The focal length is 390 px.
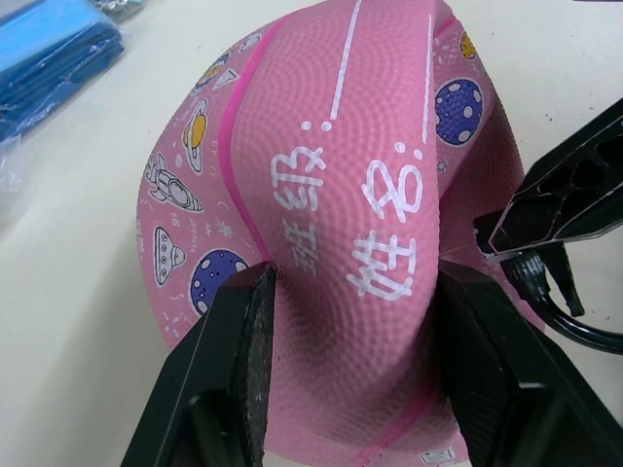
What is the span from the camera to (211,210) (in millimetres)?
115

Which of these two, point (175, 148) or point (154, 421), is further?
point (175, 148)

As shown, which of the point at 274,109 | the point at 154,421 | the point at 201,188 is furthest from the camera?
the point at 201,188

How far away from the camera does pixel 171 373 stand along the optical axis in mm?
62

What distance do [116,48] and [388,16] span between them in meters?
0.348

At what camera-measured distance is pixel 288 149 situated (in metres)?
0.077

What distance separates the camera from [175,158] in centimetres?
11.7

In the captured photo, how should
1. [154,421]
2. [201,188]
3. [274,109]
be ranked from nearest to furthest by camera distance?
1. [154,421]
2. [274,109]
3. [201,188]

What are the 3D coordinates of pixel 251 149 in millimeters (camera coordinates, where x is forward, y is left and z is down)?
(83, 13, -18)

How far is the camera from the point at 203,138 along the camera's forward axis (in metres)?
0.101

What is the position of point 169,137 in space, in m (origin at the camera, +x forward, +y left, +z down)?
(0.123, 0.045, -0.030)

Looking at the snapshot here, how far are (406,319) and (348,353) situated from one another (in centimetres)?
1.4

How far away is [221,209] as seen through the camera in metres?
0.111

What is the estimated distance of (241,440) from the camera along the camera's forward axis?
0.063 meters

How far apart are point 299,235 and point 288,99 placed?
0.029 m

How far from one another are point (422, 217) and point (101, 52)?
376 millimetres

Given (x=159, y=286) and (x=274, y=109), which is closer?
(x=274, y=109)

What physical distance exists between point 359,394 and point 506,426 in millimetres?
28

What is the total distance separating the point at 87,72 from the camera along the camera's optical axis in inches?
13.35

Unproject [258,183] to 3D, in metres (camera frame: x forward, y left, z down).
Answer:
(0.084, 0.011, -0.011)

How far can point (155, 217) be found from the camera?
0.135 meters

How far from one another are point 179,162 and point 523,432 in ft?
0.348

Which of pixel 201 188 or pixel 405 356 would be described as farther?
pixel 201 188
